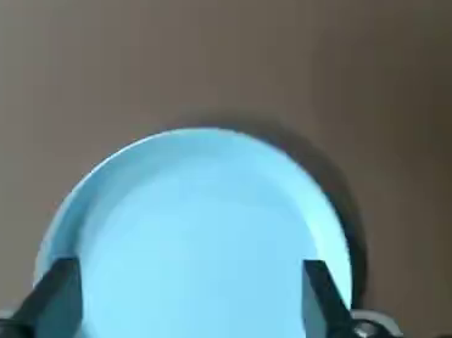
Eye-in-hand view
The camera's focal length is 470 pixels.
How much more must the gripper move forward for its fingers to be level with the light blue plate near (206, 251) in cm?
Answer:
13.3 cm
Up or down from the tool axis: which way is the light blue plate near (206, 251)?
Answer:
down
